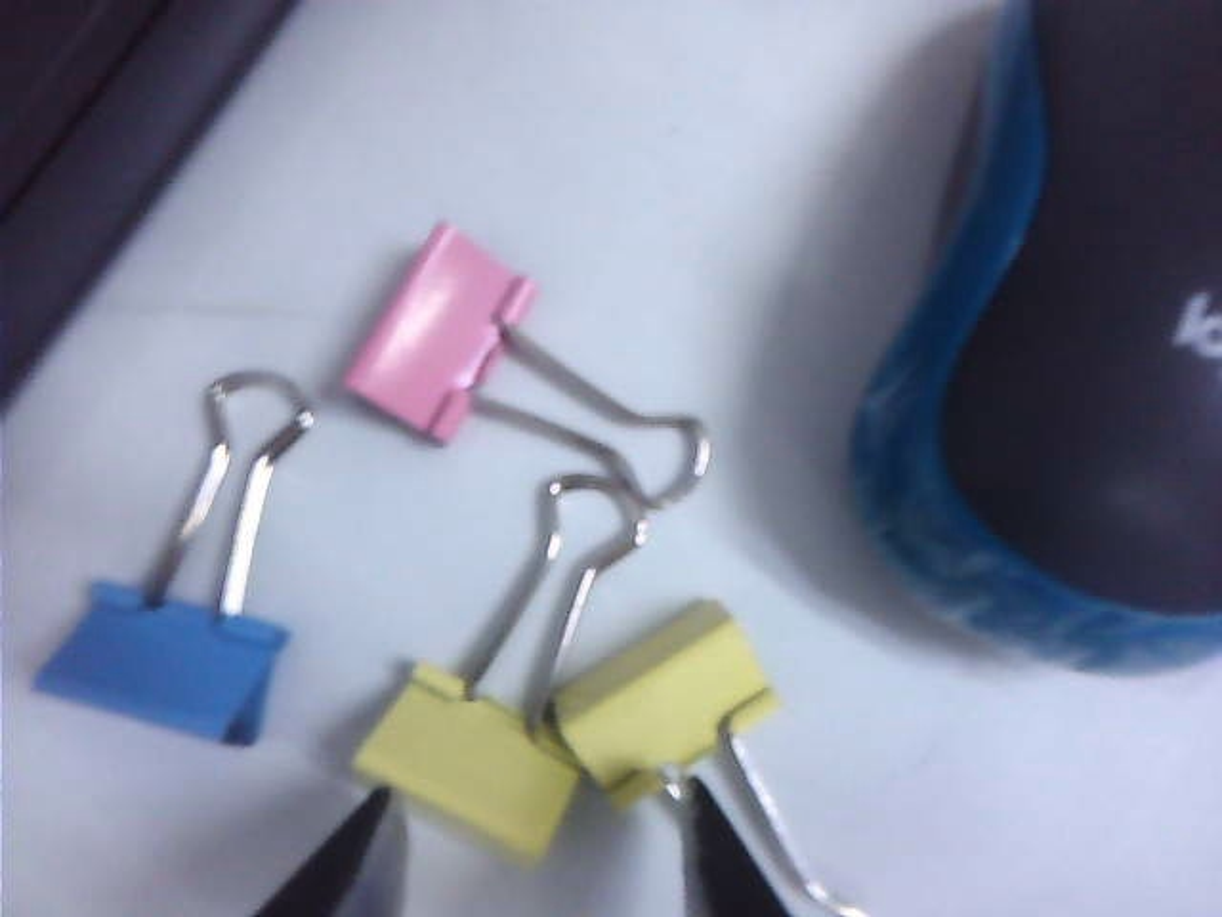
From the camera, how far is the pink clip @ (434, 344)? 116 mm
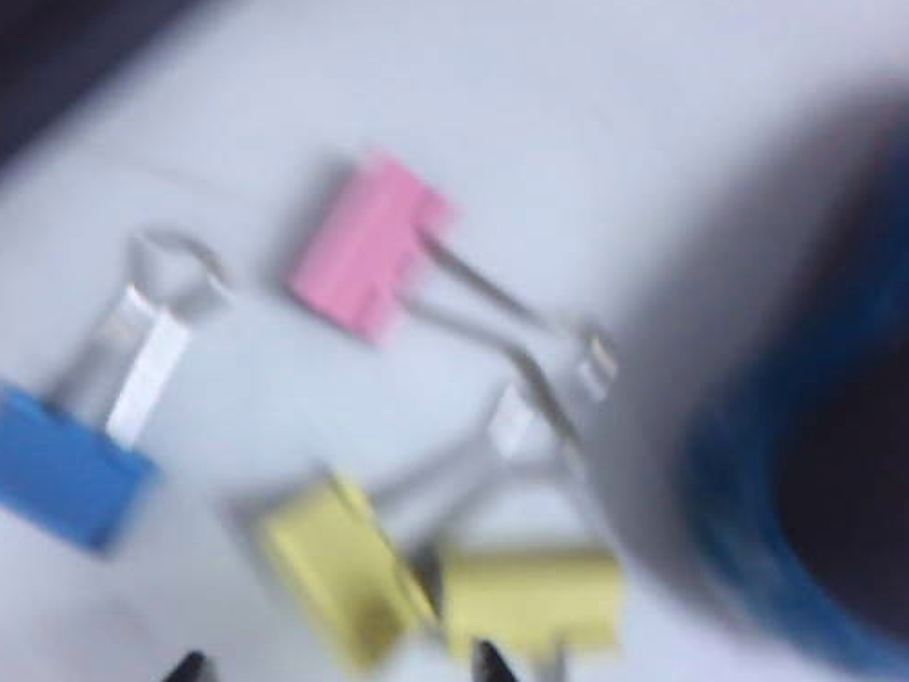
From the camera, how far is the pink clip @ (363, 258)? 124 mm
